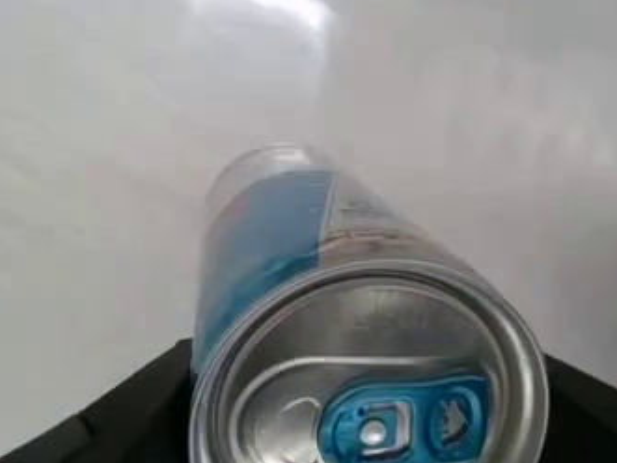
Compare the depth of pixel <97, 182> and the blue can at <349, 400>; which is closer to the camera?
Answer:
The blue can at <349, 400>.
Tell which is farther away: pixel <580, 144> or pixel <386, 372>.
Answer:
Pixel <580, 144>.
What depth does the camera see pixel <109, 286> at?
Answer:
~0.284 m.
